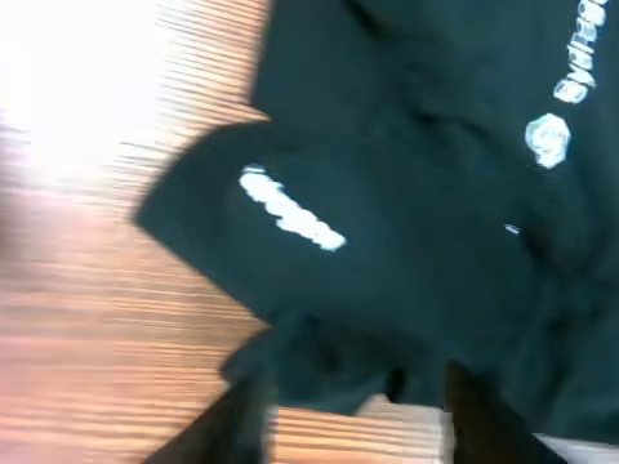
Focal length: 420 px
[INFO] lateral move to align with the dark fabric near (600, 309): Right by 13.7 cm
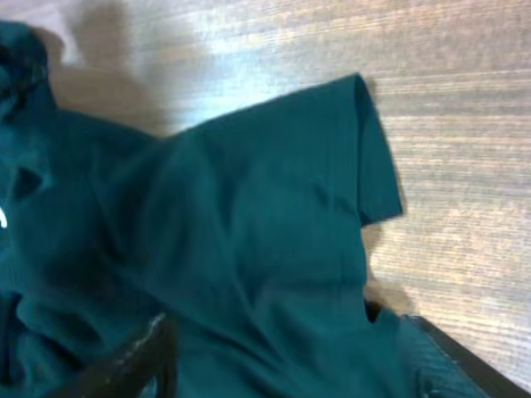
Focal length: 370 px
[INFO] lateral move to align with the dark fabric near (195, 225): Left by 7.4 cm
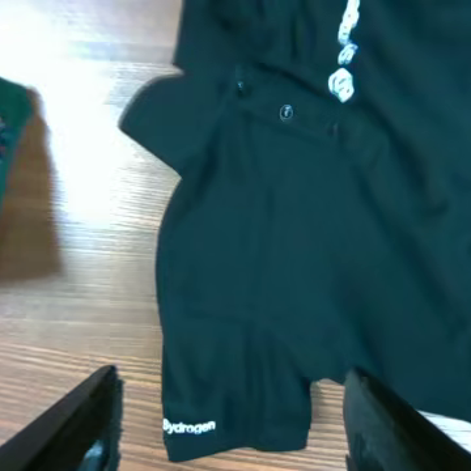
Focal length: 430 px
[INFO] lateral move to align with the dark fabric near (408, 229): Right by 15.4 cm
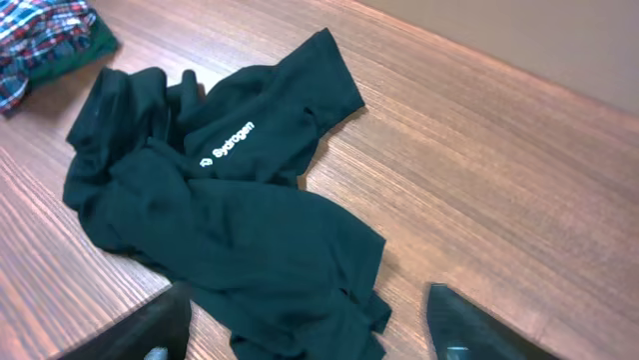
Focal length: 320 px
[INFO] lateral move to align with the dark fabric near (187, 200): Left by 14.0 cm
